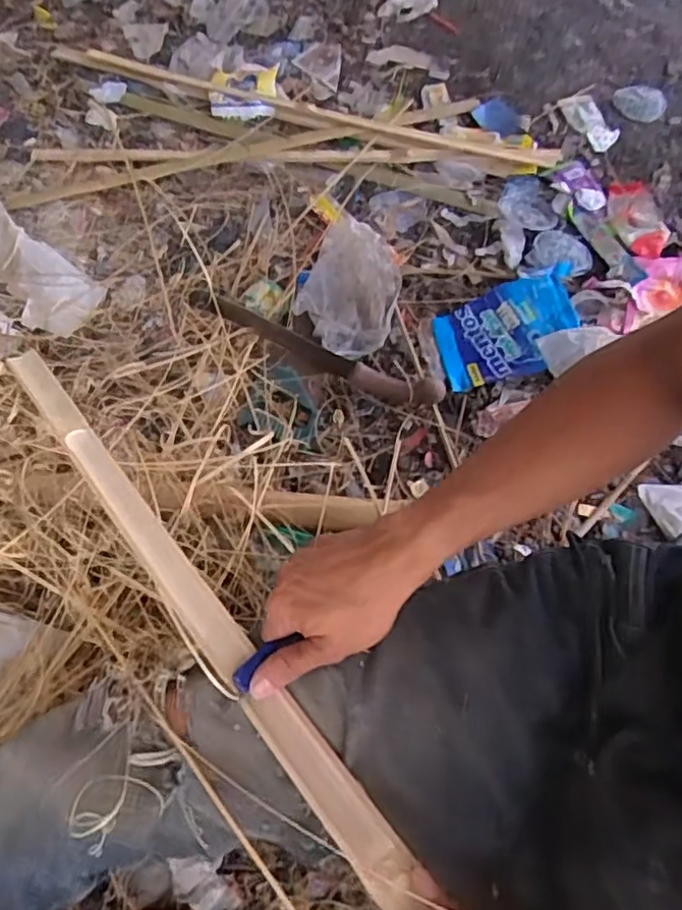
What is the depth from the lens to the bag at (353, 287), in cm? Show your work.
Edges: (379, 234), (325, 348)
Real span across the view ≈ 18.6 cm
Span in pixels = sqrt((379 - 325)^2 + (348 - 234)^2) = 126 px
Focal length ≈ 630 px
Depth = focal length * real span / span in pixels = 630 * 18.6 / 126 = 93.0 cm
